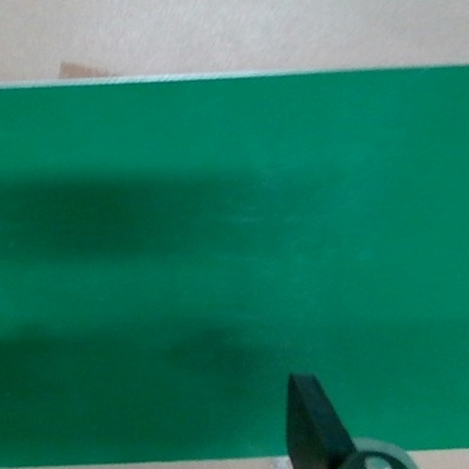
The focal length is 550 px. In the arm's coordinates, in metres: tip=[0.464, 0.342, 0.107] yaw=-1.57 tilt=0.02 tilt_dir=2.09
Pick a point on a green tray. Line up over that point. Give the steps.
Green tray: at (127, 253)
Going straight down, the gripper lands at: (139, 335)
Error right in the picture ≈ -0.004 m
Error up in the picture ≈ 0.032 m
Picture right, in the arm's axes = (cos(yaw), sin(yaw)) = (cos(-1.57), sin(-1.57)) = (0.001, -1.000)
Picture up, in the arm's axes = (-sin(yaw), cos(yaw)) = (1.000, 0.001)
Move = error right × picture right + error up × picture up = -0.004 × (0.001, -1.000) + 0.032 × (1.000, 0.001) = (0.032, 0.004) m
New position = tip + move = (0.464, 0.342) + (0.032, 0.004) = (0.496, 0.346) m
Length of the move = √(0.032² + 0.004²) = 0.032 m
Lined up before moving (within 0.02 m)? 0.032 ≥ 0.02, so no
